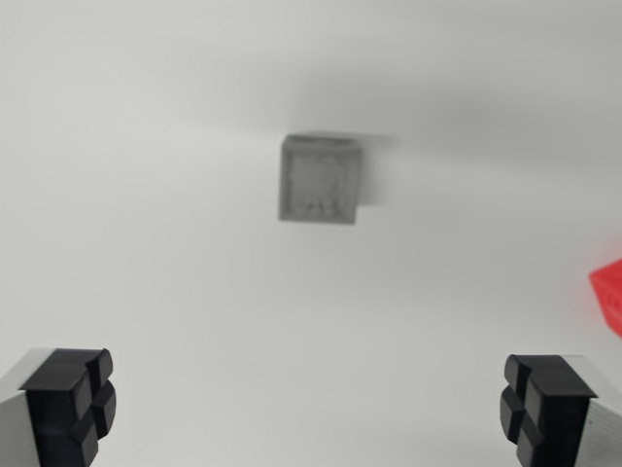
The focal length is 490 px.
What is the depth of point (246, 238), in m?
0.402
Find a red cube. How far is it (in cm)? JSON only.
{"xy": [605, 279], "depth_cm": 38.7}
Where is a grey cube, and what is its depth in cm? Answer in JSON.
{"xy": [321, 167], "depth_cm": 33.5}
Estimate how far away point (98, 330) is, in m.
0.427
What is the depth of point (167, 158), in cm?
38.4
